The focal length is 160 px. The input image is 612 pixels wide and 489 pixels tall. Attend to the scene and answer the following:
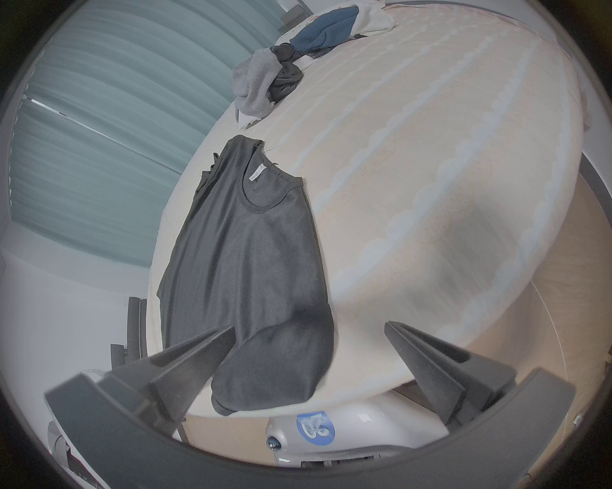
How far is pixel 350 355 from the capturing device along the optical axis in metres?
0.104

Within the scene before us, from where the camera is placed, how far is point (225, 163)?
33.6 centimetres

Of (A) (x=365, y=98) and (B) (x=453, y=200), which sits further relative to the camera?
(A) (x=365, y=98)

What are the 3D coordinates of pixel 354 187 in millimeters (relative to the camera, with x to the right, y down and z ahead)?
(44, -51, 139)

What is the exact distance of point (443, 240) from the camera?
8.8cm

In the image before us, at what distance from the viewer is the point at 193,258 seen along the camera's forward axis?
311mm

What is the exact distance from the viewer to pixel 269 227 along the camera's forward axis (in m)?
0.188

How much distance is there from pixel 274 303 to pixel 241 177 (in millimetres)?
221

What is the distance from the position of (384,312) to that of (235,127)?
0.637 m

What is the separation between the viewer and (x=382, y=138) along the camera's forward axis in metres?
0.133

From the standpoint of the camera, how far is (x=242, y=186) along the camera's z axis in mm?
251

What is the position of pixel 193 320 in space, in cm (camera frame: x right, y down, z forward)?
(-20.7, 13.8, 25.1)

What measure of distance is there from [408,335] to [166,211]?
4.798 ft

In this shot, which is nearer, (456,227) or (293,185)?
(456,227)

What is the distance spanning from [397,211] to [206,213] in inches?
14.13

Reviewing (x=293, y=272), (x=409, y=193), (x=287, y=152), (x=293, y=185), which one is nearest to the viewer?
(x=409, y=193)

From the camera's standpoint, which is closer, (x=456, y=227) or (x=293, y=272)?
(x=456, y=227)

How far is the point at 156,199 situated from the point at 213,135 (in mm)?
1183

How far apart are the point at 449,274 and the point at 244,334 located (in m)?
0.194

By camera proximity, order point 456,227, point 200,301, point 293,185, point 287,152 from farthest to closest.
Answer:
point 200,301 → point 287,152 → point 293,185 → point 456,227

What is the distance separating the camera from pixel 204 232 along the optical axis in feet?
1.009

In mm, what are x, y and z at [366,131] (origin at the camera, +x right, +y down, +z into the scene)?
(64, -121, 148)

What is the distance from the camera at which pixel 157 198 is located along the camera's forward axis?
51.10 inches
